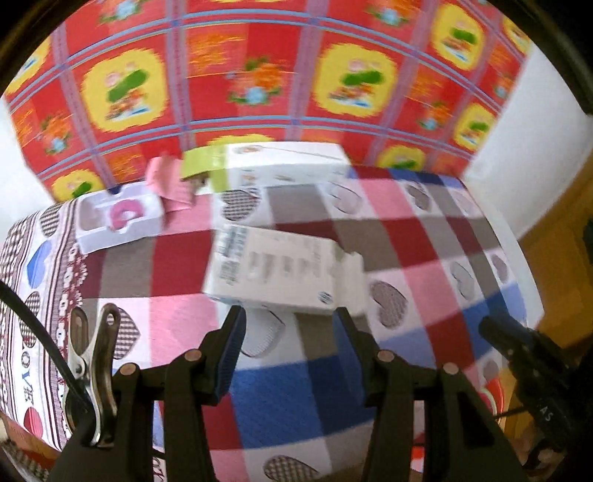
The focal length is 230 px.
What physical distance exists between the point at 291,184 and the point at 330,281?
0.160 metres

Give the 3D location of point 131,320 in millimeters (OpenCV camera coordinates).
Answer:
(-160, 69, 188)

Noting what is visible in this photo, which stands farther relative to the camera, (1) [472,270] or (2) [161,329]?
(1) [472,270]

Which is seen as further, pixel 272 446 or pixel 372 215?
pixel 372 215

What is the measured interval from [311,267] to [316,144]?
19.5 centimetres

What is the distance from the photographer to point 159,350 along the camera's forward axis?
7.07 inches

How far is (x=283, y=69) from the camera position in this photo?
199 millimetres

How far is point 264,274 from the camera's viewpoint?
200mm

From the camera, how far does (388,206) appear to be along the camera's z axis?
309 mm

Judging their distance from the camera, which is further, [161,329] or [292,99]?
[292,99]

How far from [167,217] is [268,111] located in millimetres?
186

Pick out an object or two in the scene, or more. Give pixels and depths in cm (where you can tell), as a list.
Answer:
- metal clip [92,351]
- crumpled pink wrapper [170,185]: 24.7 cm
- checked tablecloth [407,260]: 26.5 cm
- white-and-green box [274,167]: 27.1 cm
- white printed carton [281,267]: 20.5 cm

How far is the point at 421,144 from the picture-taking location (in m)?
0.327

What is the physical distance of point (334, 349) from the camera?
0.201 meters

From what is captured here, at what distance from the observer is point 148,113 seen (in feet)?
0.663

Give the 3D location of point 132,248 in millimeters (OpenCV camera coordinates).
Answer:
(-185, -5, 228)

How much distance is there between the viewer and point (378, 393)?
0.060 m

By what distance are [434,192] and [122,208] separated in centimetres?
49.9
